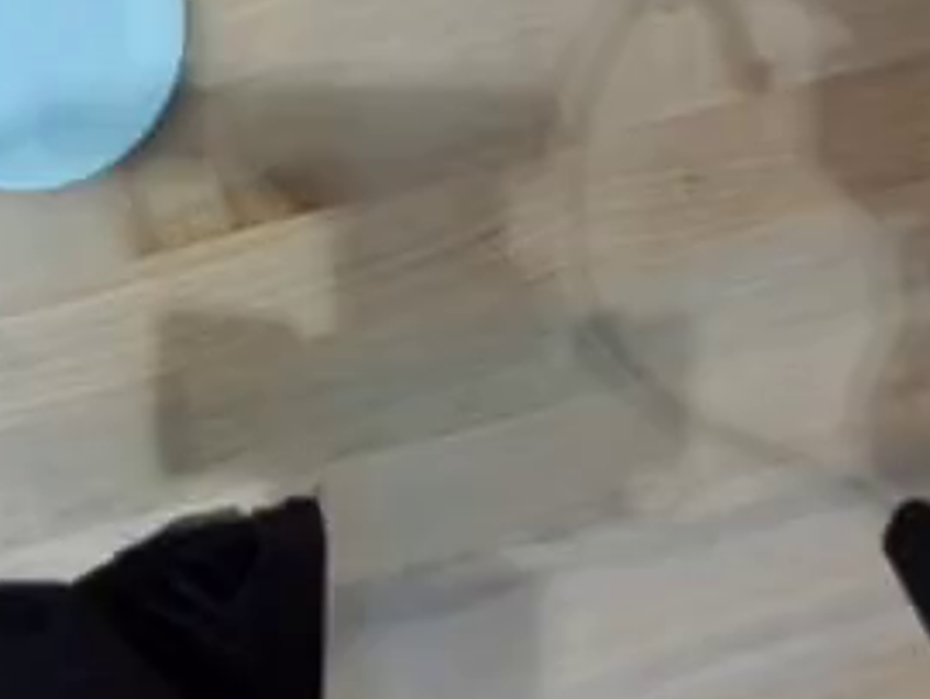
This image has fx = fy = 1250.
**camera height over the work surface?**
459 mm

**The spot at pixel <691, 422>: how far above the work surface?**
0 mm

